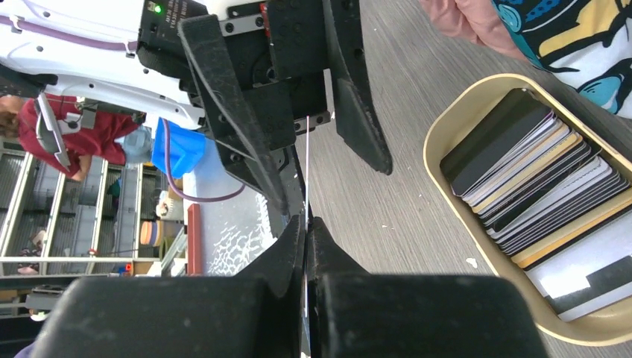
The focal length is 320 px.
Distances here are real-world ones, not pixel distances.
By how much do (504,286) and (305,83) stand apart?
0.728 ft

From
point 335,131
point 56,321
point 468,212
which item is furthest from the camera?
point 335,131

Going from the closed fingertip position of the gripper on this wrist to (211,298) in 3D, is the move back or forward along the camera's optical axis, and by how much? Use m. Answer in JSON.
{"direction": "back", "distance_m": 0.117}

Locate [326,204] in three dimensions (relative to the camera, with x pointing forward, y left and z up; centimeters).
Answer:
(46.1, -2.0, -3.1)

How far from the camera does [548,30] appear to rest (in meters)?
0.158

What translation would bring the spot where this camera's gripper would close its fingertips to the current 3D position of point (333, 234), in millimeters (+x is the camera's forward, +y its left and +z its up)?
(290, -32, -52)

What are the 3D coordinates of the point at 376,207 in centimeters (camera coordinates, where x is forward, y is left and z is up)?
(38.4, -7.7, -2.9)

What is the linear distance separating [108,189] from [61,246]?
0.800 m

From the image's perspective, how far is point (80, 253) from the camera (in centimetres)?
360.0

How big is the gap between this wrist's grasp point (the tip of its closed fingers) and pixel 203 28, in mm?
121

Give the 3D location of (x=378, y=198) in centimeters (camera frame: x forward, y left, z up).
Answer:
(38.3, -7.8, -1.8)

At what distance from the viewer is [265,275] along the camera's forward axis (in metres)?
0.078

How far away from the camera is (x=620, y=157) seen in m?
0.182

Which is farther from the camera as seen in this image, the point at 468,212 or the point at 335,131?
the point at 335,131

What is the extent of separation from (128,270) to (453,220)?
412.4 centimetres

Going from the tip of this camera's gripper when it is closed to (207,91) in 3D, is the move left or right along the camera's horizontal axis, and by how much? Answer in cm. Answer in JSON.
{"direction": "left", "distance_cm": 6.1}

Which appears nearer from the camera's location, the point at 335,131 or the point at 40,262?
the point at 335,131

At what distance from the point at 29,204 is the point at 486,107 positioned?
15.131ft

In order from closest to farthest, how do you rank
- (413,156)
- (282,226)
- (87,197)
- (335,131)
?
(413,156), (335,131), (282,226), (87,197)

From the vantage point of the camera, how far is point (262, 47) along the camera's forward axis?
0.211 m

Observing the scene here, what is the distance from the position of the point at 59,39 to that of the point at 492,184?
1.377 feet

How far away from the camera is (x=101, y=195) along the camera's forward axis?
3.897 meters

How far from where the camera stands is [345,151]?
445mm

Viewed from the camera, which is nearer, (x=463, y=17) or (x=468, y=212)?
(x=463, y=17)

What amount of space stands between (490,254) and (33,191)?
4652mm

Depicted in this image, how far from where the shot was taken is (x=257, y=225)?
61.4 cm

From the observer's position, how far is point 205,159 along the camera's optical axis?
934 mm
